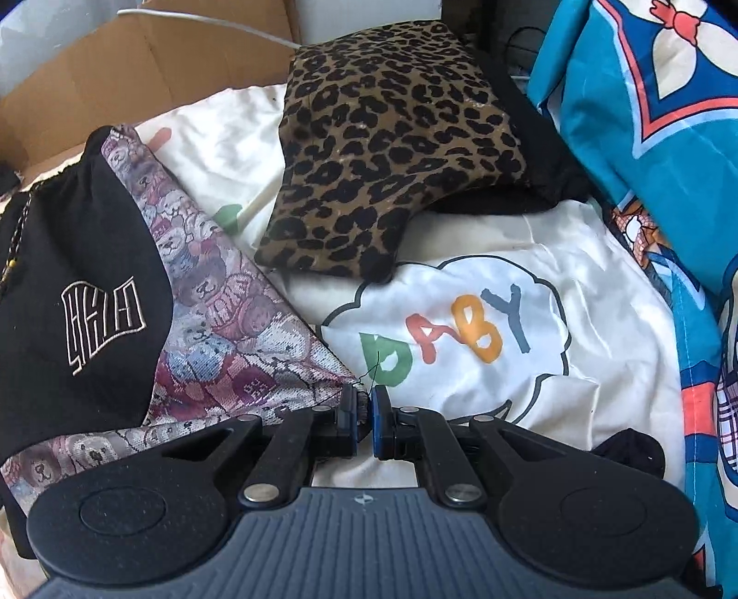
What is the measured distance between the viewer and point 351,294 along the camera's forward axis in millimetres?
222

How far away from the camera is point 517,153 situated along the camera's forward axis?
0.772 ft

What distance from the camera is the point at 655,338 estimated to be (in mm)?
200

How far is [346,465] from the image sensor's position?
17.5 cm

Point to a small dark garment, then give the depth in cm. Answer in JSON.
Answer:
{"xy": [632, 449], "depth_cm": 14.4}

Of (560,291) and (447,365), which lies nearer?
(447,365)

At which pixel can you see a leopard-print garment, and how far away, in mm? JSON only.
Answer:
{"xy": [392, 152], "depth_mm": 237}

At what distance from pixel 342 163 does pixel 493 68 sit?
0.877 ft

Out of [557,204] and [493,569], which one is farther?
[557,204]

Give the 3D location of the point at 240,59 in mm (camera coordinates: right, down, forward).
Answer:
(-185, -372, 377)

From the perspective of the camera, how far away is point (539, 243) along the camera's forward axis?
248mm

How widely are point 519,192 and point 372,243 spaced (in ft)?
0.424

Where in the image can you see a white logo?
[102,318]

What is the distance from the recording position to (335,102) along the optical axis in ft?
0.797

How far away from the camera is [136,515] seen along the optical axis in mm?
41

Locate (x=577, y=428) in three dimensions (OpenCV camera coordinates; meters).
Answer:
(0.130, 0.071, 0.173)

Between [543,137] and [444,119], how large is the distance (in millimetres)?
110

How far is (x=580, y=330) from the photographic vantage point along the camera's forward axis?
213 mm

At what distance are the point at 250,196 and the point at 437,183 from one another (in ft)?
0.528

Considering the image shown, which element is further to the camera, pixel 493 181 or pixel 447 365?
pixel 493 181

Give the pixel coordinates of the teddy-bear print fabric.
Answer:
(222, 323)
